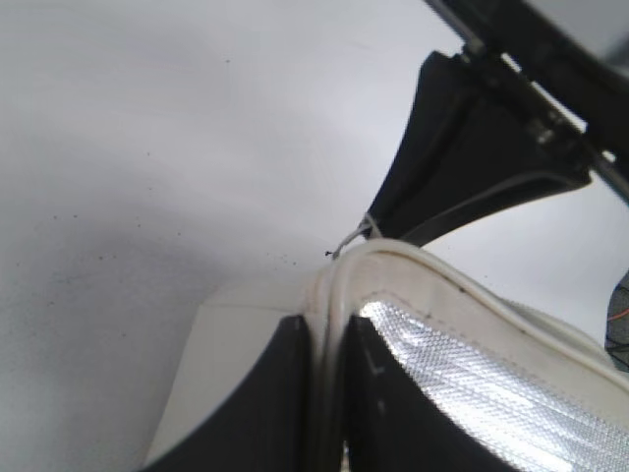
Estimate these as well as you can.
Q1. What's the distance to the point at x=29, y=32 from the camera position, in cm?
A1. 26

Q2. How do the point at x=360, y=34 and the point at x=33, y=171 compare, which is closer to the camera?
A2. point at x=33, y=171

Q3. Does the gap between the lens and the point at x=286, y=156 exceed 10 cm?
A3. Yes

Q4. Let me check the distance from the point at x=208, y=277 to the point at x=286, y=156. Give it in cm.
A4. 9

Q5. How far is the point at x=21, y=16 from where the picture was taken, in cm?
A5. 27

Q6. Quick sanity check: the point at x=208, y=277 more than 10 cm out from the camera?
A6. Yes

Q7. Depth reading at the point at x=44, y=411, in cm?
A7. 23

